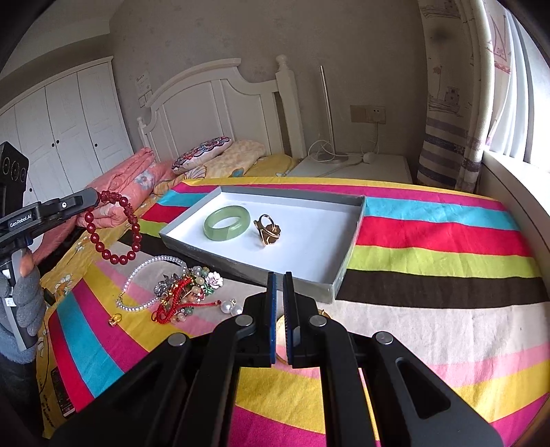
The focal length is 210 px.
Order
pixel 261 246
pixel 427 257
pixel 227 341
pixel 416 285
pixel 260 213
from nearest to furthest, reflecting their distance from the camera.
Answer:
pixel 227 341 → pixel 416 285 → pixel 427 257 → pixel 261 246 → pixel 260 213

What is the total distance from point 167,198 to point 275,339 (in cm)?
55.8

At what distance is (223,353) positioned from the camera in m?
0.060

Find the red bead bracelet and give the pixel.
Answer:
[115, 227]

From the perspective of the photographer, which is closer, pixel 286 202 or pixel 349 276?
pixel 349 276

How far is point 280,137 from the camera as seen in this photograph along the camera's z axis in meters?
1.097

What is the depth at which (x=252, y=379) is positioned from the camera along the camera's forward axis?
0.481ft

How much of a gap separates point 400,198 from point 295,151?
856 mm

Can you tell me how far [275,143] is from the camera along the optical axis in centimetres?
113.7

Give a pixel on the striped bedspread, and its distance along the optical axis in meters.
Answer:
(429, 240), 0.230 meters

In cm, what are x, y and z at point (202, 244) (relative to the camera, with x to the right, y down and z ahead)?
(-11.6, 2.7, 31.6)

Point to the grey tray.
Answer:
[350, 237]

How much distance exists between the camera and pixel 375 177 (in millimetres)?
724

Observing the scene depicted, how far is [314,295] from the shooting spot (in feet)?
0.647

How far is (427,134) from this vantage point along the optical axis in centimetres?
56.4

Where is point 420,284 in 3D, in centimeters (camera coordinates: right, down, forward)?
(15.6, 6.2, 18.6)

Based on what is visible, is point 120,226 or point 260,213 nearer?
point 260,213

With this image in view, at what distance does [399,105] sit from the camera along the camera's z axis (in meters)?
0.748

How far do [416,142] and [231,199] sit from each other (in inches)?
36.84

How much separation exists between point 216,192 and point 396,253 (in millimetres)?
348
